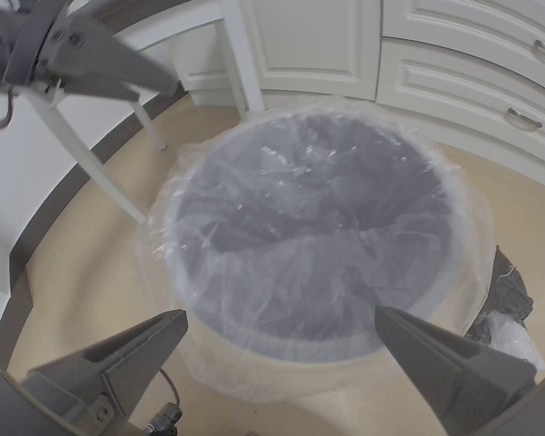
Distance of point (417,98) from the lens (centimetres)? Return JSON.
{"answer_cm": 40.1}
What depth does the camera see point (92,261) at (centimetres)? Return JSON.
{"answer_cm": 45.7}
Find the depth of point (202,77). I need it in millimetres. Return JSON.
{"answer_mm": 690}
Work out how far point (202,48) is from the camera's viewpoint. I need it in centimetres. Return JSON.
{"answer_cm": 56.9}
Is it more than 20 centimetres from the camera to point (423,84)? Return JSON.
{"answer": true}
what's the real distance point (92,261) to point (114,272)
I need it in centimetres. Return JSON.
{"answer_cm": 12.0}
